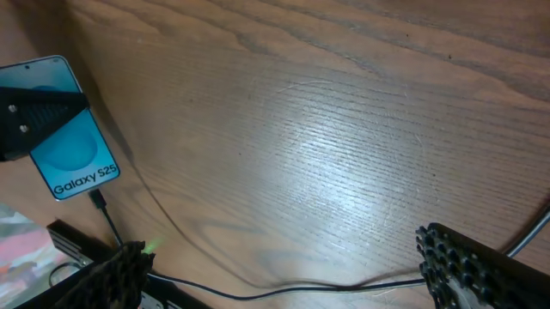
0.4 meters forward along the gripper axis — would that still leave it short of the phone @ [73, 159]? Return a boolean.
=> false
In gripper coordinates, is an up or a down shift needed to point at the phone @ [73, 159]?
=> down
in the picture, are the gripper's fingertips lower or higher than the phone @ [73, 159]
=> lower
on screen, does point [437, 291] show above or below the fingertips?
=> below
